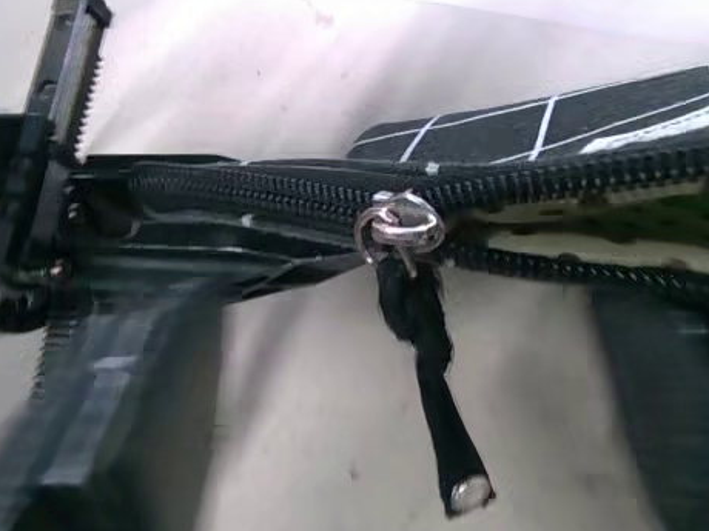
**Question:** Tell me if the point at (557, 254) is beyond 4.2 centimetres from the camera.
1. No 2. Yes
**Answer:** 2.

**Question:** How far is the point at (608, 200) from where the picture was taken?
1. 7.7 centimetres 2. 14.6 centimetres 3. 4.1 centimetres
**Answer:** 1.

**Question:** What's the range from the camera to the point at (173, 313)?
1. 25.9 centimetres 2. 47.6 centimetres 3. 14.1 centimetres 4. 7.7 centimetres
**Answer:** 4.

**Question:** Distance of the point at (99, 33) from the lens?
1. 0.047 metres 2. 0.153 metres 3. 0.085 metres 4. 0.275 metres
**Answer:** 2.

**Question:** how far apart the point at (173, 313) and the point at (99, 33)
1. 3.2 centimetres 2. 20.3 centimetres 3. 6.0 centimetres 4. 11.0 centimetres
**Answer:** 4.

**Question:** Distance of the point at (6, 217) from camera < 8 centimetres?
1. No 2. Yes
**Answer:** 1.

